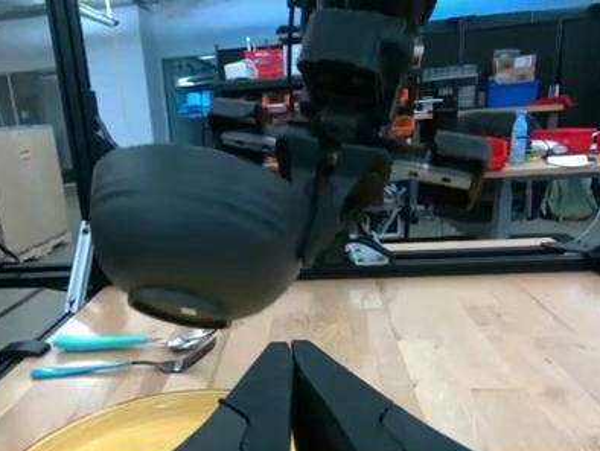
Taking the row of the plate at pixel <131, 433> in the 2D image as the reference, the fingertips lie above it.
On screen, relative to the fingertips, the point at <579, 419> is lower.
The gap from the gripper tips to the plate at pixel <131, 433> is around 31.7 centimetres.
